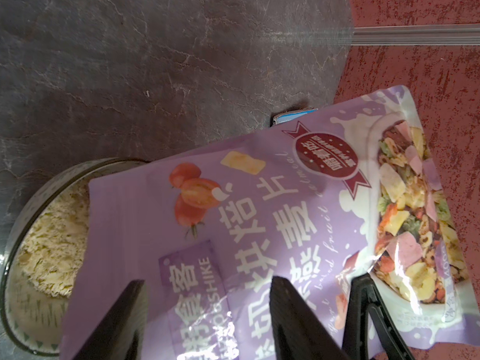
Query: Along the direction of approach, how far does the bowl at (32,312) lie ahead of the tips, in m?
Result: 0.03 m
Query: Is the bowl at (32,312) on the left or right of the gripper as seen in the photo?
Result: left
